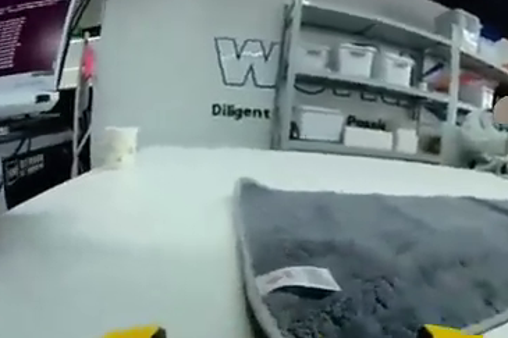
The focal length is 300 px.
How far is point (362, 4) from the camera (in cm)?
249.7
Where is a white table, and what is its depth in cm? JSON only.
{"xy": [46, 299], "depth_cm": 13.2}
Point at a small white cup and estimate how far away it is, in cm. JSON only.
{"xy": [117, 148], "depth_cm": 51.1}
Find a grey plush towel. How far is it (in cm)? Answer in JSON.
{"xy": [394, 264], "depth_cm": 22.3}
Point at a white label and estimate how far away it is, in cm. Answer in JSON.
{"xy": [295, 280], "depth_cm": 18.4}
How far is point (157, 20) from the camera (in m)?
2.10
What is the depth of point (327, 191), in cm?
46.3
